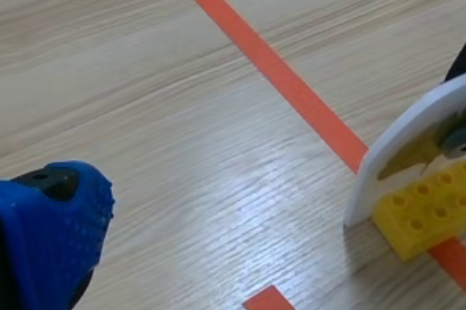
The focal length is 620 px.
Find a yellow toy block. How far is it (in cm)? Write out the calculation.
Position in the image: (449, 202)
Opposite edges: (421, 178), (452, 237)
Span in the image = √((452 − 421)² + (237 − 178)²) = 67 px
True span ≈ 3.5 cm
Distance = focal length × true span ÷ span in the image = 620 × 3.5 ÷ 67 = 32.4 cm
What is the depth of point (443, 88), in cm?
28.0
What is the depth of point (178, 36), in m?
0.453
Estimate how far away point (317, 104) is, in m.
0.411
